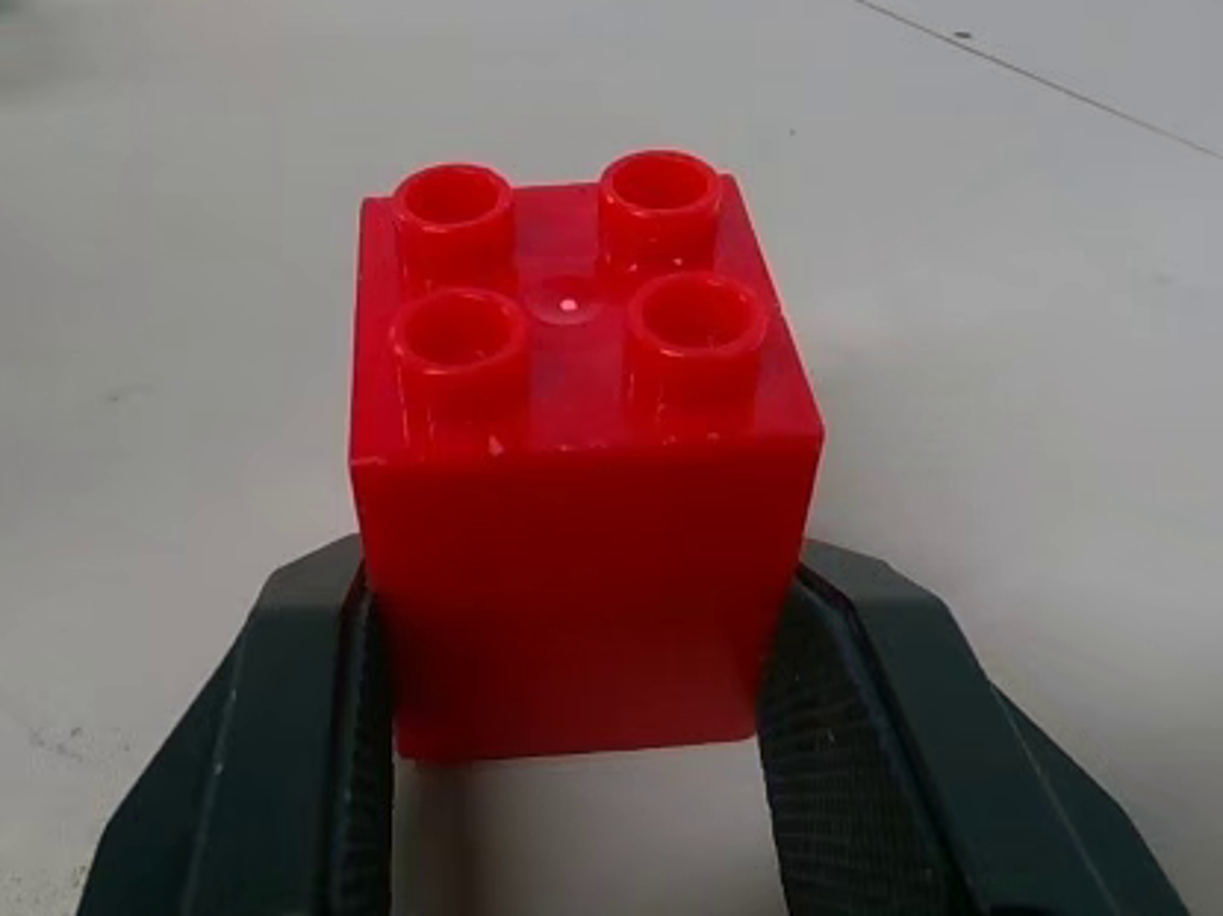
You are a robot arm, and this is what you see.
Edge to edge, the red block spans 30 millimeters.
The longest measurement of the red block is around 47 millimeters.
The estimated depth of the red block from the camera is 74 millimeters.
